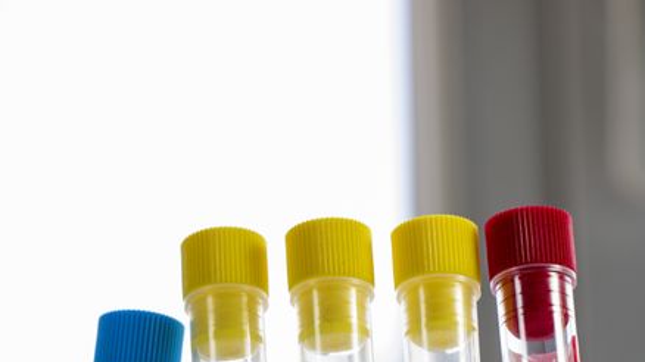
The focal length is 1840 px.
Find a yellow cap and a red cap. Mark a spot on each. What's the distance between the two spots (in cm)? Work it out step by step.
Yellow cap: pixel (329, 250), depth ≈ 34.3 cm
Red cap: pixel (529, 239), depth ≈ 34.5 cm
Offset in the image plane ≈ 3.8 cm
Depth offset = 34.5 − 34.3 = 0.2 cm
Total distance = √(offset in the image plane² + depth offset²) = √(3.8² + 0.2²) = 3.8 cm
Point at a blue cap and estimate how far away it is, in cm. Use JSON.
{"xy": [139, 343], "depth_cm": 34.7}
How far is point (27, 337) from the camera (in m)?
0.445
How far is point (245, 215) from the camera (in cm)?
46.5
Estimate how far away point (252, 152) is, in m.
0.476
